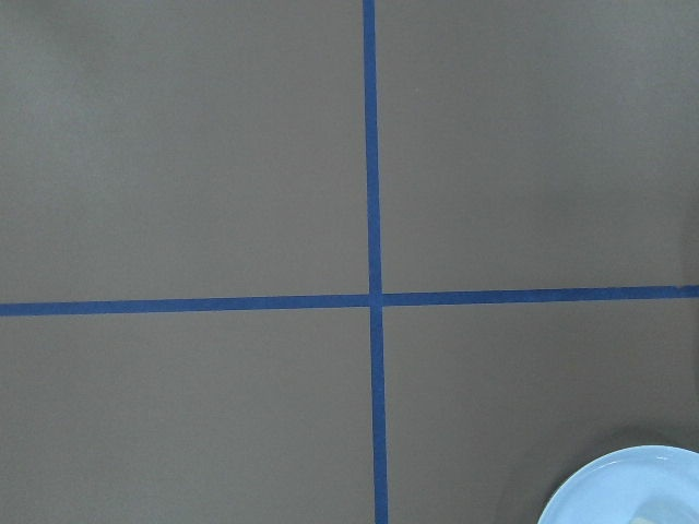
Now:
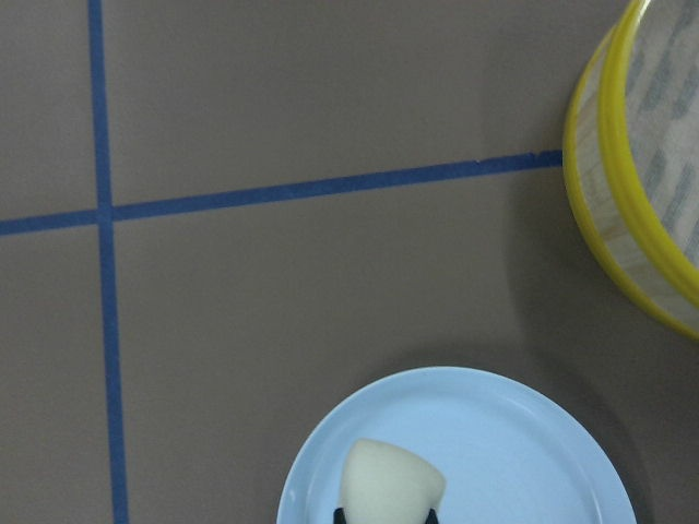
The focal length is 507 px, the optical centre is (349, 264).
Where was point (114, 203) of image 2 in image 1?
[383, 291]
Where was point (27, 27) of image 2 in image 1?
[308, 134]
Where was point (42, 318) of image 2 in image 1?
[319, 381]
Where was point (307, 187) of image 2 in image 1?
[544, 293]
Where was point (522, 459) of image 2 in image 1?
out of view
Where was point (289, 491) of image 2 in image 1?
out of view
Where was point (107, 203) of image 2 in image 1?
[378, 291]
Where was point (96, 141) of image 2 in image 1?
[368, 238]
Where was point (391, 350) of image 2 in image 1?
[607, 428]
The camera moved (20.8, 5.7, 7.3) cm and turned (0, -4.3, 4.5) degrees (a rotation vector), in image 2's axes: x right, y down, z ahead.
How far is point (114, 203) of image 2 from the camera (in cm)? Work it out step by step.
In image 1: (383, 291)
Lens distortion: small
Without the rotation = (383, 291) rotated by (0, 4.3, -4.5) degrees = (423, 287)
Parallax in x = 423 - 114 = 309 px
Pixels from centre = 423 - 349 = 74 px
Depth = (focal length * move right - pixels from centre * move ahead) / parallax = (507 * 20.8 - 74 * 7.3) / 309 = (10545.6 - 540.2) / 309 = 10005.4 / 309 = 32.4 cm
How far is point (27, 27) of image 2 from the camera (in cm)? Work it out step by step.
In image 1: (308, 134)
Lens distortion: small
Without the rotation = (308, 134) rotated by (0, 4.3, -4.5) degrees = (336, 137)
Parallax in x = 336 - 27 = 309 px
Pixels from centre = 336 - 349 = -13 px
Depth = (focal length * move right - pixels from centre * move ahead) / parallax = (507 * 20.8 - (-13) * 7.3) / 309 = (10545.6 - (-94.9)) / 309 = 10640.5 / 309 = 34.4 cm
